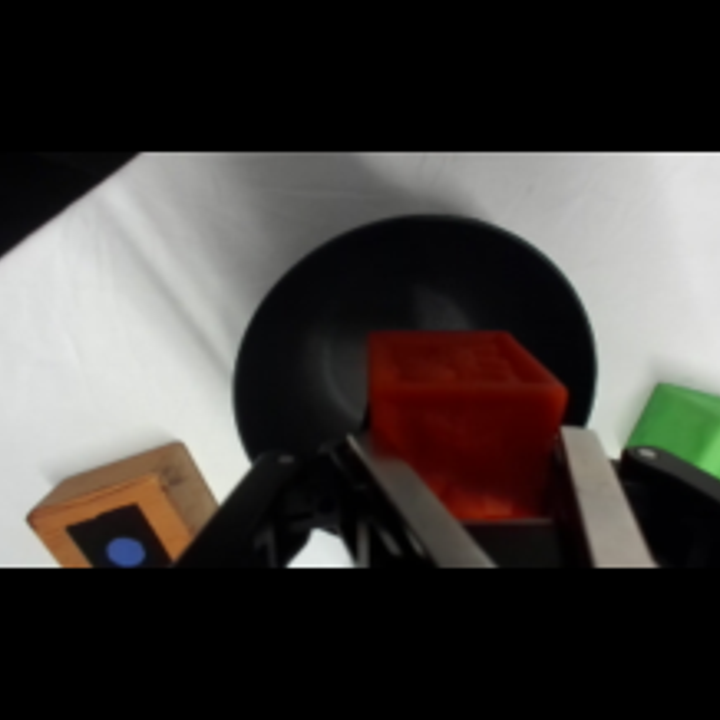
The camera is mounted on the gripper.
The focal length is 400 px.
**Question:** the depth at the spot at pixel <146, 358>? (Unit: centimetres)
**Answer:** 24.3 cm

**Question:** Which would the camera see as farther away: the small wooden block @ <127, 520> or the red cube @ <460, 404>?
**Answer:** the small wooden block

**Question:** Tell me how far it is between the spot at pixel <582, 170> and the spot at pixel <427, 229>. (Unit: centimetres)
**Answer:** 11.0 cm

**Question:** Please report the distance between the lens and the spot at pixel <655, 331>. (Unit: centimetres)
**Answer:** 24.6 cm

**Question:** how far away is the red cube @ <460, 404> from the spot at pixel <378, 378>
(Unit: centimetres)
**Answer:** 2.3 cm

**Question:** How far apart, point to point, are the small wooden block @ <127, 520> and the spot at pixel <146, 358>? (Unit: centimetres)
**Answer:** 9.7 cm

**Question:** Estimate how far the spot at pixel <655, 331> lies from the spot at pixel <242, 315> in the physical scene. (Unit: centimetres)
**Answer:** 25.2 cm

